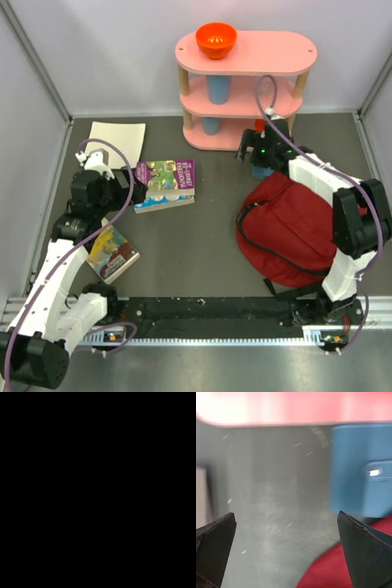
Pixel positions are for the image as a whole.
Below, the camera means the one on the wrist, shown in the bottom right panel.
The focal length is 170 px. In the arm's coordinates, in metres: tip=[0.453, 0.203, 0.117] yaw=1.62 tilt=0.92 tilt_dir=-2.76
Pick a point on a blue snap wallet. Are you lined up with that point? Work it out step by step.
Blue snap wallet: at (369, 480)
Where the gripper would land if it went straight down: (314, 506)
Error right in the picture ≈ 0.068 m
Error up in the picture ≈ 0.034 m
Picture right, in the arm's axes = (cos(yaw), sin(yaw)) = (cos(1.62), sin(1.62)) = (-0.049, 0.999)
Picture up, in the arm's axes = (-sin(yaw), cos(yaw)) = (-0.999, -0.049)
Move = error right × picture right + error up × picture up = 0.068 × (-0.049, 0.999) + 0.034 × (-0.999, -0.049) = (-0.037, 0.066) m
New position = tip + move = (0.453, 0.203) + (-0.037, 0.066) = (0.416, 0.269) m
Length of the move = √((-0.037)² + 0.066²) = 0.076 m
Lined up (within 0.02 m)? 0.076 ≥ 0.02, so no
